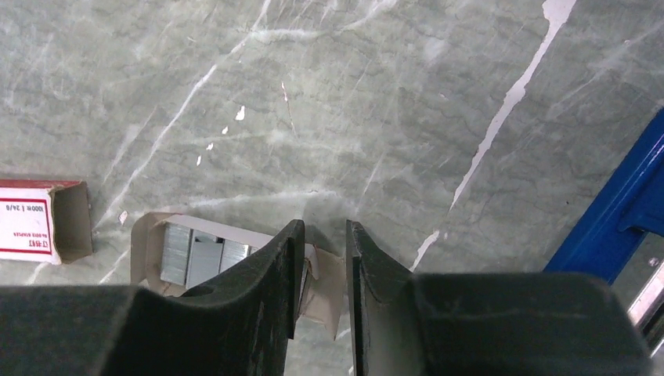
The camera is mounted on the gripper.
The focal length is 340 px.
What's the straight-line gap from fingertip to the red-and-white box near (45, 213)? Answer in millimetres. Return JSON. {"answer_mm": 132}
